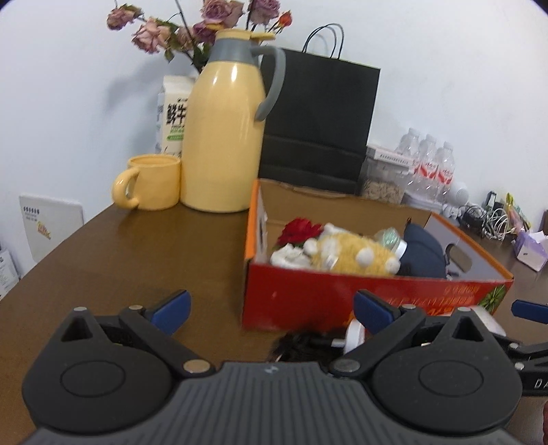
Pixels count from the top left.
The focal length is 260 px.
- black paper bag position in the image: column 319, row 123
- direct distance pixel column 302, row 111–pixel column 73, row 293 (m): 0.497
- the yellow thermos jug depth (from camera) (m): 0.366
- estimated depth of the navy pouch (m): 0.250
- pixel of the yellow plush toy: column 349, row 255
